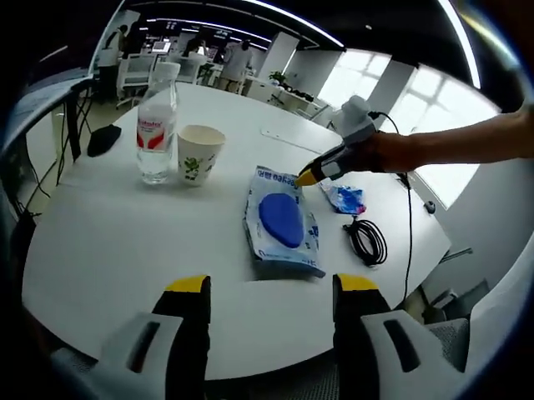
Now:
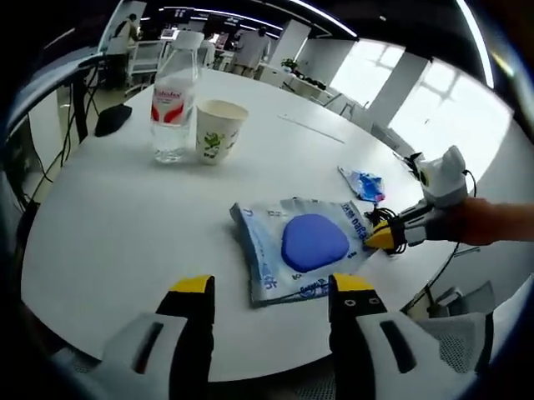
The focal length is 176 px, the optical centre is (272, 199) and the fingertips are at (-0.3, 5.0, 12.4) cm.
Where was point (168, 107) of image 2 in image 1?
[151, 135]
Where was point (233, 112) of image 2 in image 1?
[210, 138]
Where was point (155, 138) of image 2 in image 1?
[141, 163]
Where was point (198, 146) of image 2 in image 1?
[180, 169]
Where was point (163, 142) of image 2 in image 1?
[149, 166]
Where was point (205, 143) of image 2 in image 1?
[186, 167]
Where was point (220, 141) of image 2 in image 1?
[199, 164]
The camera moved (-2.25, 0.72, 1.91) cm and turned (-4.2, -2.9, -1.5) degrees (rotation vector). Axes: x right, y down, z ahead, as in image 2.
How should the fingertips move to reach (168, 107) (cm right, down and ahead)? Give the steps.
In image 1: (151, 135)
Lens distortion: too large to triangulate
Depth ≈ 15.3 cm
Right of the camera ≈ -11.6 cm
Down from the camera ≈ -10.3 cm
From the fingertips = (right, down, depth) − fingertips = (-11.6, -10.3, 15.3) − (-0.3, 5.0, 12.4) = (-11.3, -15.3, 2.9) cm
Would closing now pinch that exact spot? no
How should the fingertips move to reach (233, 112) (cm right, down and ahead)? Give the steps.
In image 1: (210, 138)
Lens distortion: too large to triangulate
Depth ≈ 23.0 cm
Right of the camera ≈ -5.7 cm
Down from the camera ≈ -12.7 cm
From the fingertips = (right, down, depth) − fingertips = (-5.7, -12.7, 23.0) − (-0.3, 5.0, 12.4) = (-5.4, -17.7, 10.6) cm
Would closing now pinch that exact spot? no
